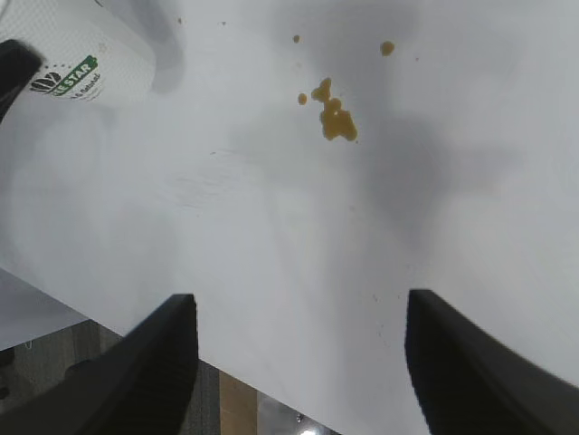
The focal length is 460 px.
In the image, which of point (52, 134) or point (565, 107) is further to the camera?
point (52, 134)

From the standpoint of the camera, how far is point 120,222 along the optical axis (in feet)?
1.616

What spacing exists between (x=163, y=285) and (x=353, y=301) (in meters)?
0.209

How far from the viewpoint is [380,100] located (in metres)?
0.322

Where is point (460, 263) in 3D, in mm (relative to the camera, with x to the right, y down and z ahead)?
(108, 36, 300)

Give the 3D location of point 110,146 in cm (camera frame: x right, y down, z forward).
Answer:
(-19.2, -6.4, 49.2)

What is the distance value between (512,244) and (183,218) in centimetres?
28.4

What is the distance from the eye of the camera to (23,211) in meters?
0.601

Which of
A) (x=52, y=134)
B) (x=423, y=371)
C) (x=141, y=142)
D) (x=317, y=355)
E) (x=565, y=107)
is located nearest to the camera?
(x=423, y=371)

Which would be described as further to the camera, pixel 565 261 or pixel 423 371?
pixel 565 261

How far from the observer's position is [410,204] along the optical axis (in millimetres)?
315

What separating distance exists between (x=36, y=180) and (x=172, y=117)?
25.3 cm

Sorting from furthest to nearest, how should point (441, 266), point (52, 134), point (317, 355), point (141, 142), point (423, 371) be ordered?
point (52, 134) > point (141, 142) > point (317, 355) > point (441, 266) > point (423, 371)

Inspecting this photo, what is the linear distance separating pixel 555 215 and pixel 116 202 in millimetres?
406

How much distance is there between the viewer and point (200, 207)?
426 mm

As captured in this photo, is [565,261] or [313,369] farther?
[313,369]

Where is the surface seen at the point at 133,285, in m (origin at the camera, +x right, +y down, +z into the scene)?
(-0.166, 0.082, 0.488)

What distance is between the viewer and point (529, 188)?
10.82 inches

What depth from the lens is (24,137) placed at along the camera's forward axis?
23.12 inches

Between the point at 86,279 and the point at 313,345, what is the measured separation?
11.94 inches

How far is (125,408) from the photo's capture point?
0.247 feet

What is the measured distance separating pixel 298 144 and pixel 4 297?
0.679 metres

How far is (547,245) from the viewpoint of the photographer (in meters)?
0.272
